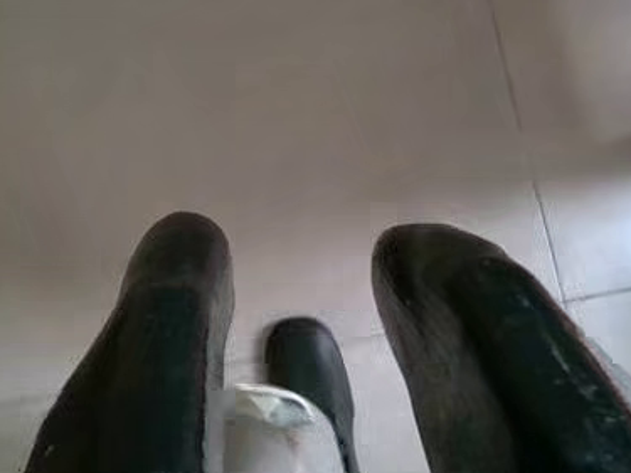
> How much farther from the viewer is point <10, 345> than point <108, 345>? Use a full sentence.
The distance from the camera to point <10, 345> minus the distance to point <108, 345> comes out to 22.9 inches.
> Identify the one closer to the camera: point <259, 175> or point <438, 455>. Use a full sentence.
Between point <259, 175> and point <438, 455>, the one more in the foreground is point <438, 455>.
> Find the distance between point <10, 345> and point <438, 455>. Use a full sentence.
A straight line from point <10, 345> to point <438, 455> would be 25.7 inches long.
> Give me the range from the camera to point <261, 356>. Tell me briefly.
Measured from the camera, point <261, 356> is 24.9 inches away.
